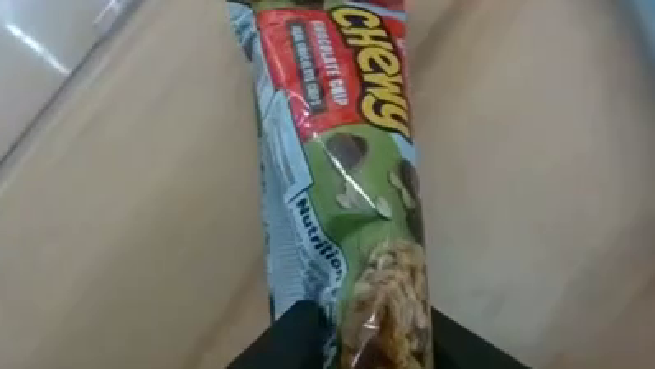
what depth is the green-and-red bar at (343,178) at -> about 94 mm
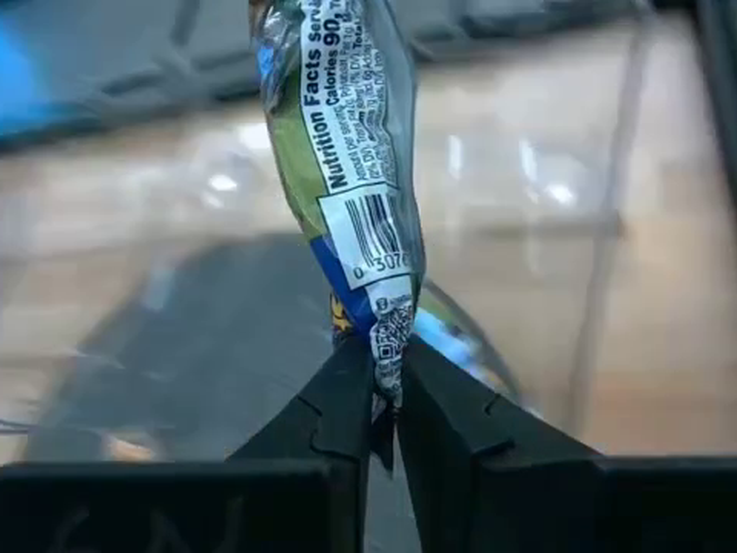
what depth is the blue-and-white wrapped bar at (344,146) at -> about 105 mm
